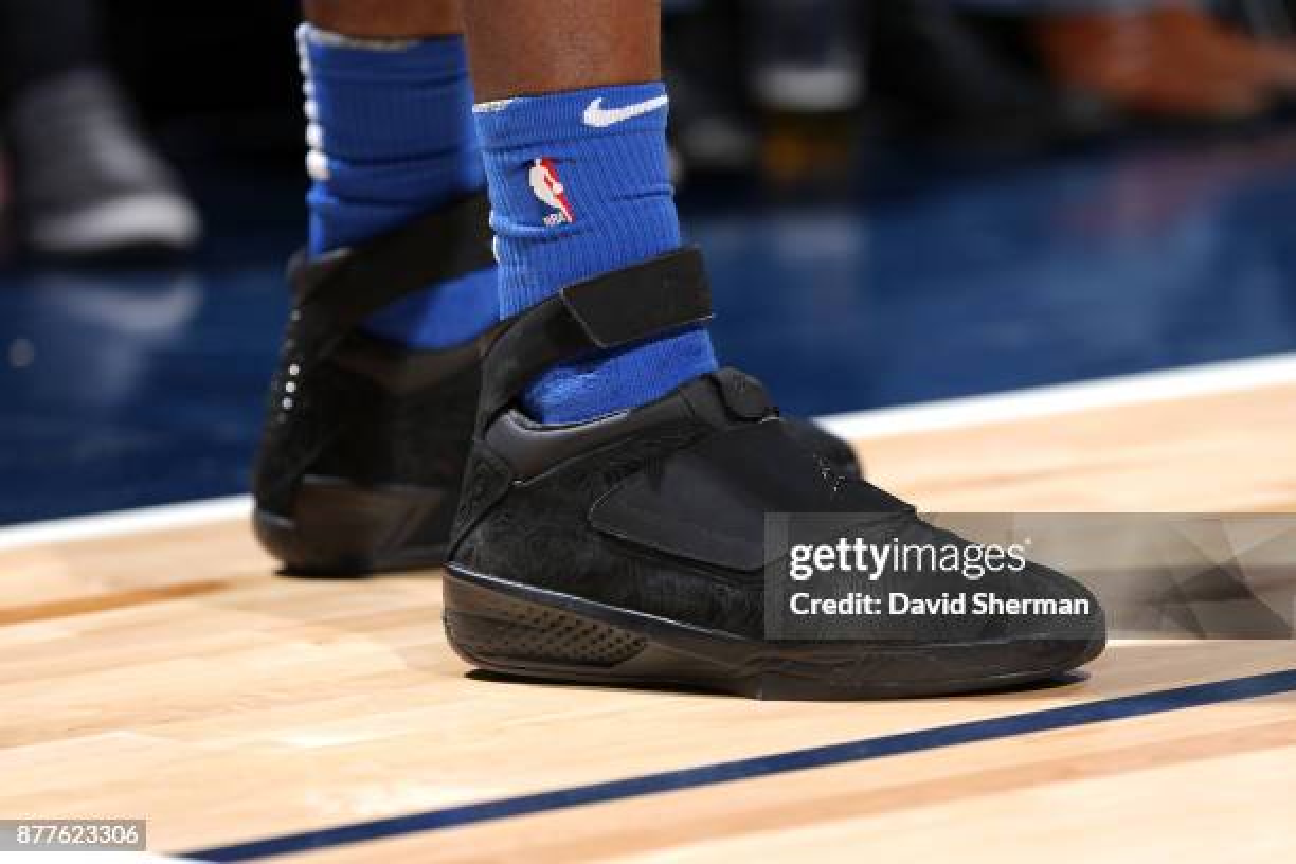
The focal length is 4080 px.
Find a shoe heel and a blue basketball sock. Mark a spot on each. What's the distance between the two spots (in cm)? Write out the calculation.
Shoe heel: pixel (530, 634), depth ≈ 202.4 cm
Blue basketball sock: pixel (587, 231), depth ≈ 201.5 cm
Difference across the image ≈ 20.1 cm
Depth difference = 202.4 - 201.5 = 0.9 cm
Total distance = sqrt(difference across the image^2 + depth difference^2) = sqrt(20.1^2 + 0.9^2) = 20.1 cm
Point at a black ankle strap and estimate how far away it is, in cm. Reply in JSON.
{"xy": [596, 322], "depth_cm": 200.3}
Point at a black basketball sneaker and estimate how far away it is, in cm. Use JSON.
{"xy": [693, 536], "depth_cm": 198.6}
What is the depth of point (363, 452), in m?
2.290
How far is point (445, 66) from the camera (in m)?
2.280
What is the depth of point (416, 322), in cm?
228.9
